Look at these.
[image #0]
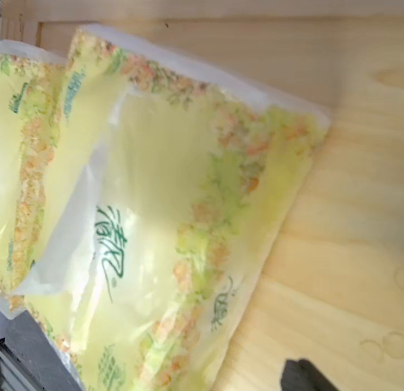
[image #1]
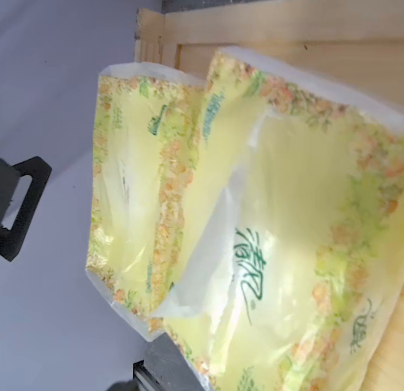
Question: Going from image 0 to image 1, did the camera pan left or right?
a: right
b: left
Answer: b: left

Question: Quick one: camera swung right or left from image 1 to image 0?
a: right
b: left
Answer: a: right

